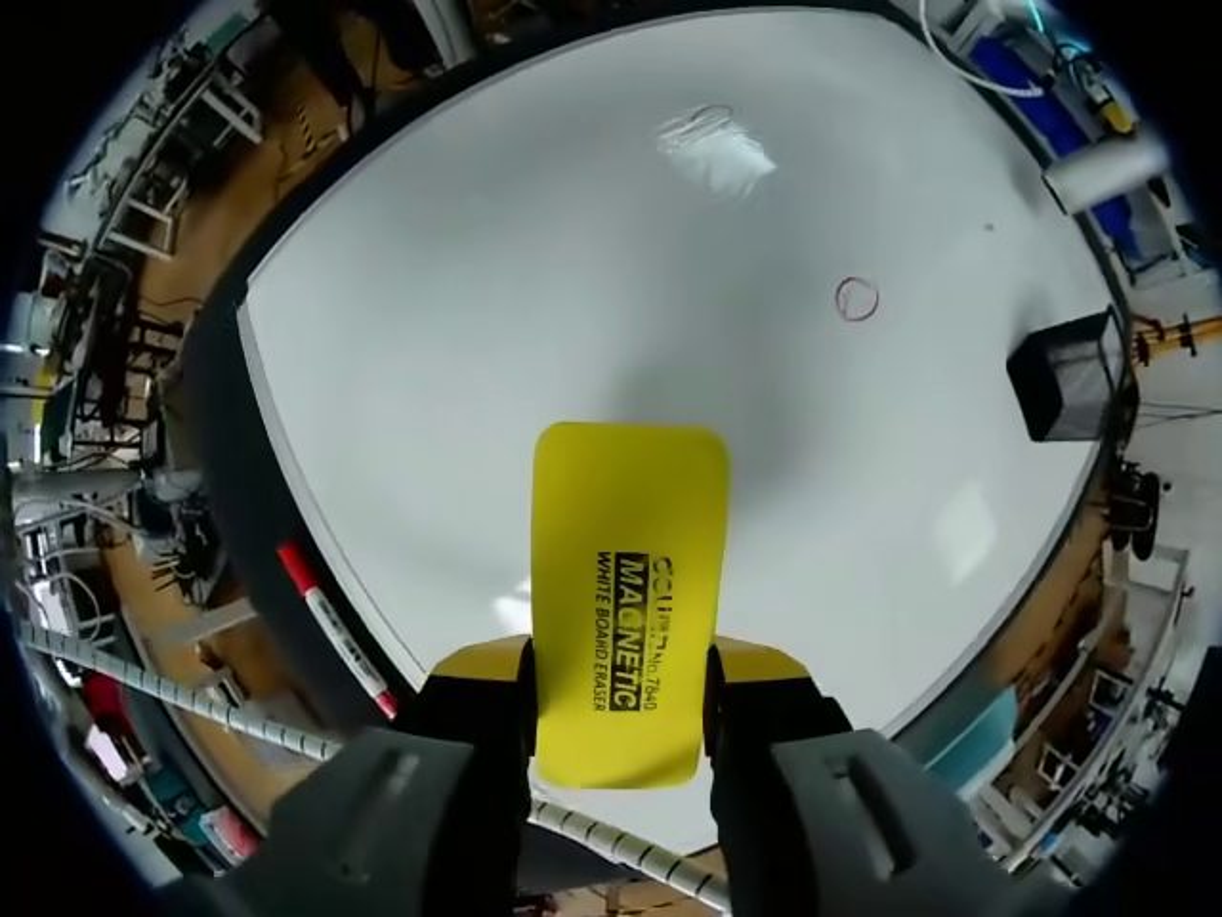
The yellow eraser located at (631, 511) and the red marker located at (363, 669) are 0.24 meters apart.
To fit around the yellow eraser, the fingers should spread 0.04 meters.
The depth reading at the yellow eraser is 0.09 meters.
